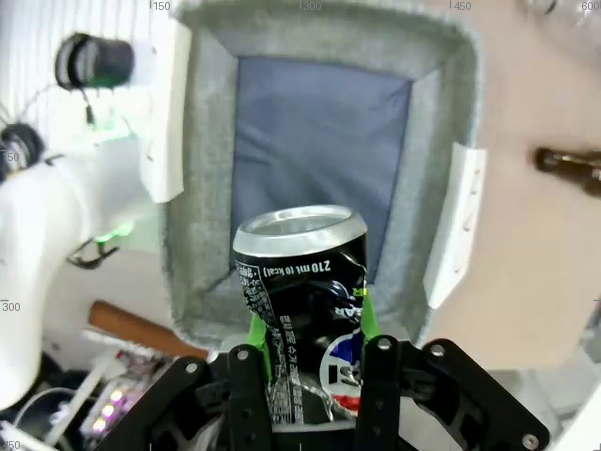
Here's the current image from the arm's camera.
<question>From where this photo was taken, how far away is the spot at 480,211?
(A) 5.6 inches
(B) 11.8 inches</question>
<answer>B</answer>
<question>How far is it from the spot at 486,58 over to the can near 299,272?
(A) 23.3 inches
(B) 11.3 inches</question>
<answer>B</answer>
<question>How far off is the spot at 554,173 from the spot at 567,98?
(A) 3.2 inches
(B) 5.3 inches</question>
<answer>A</answer>
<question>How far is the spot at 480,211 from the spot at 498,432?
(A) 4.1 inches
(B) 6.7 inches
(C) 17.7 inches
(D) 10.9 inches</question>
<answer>D</answer>
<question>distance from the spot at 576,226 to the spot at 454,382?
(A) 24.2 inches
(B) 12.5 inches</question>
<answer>B</answer>
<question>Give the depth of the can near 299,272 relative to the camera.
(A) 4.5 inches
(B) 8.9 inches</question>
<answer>A</answer>
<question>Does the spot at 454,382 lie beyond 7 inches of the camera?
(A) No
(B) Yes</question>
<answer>A</answer>
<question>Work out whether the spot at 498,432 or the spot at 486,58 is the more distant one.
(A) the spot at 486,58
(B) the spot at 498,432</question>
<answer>A</answer>
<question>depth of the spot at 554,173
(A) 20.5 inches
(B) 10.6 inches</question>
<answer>B</answer>
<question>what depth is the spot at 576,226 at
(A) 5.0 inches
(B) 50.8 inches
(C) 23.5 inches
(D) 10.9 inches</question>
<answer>D</answer>
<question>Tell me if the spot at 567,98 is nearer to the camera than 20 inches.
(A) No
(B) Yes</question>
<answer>B</answer>
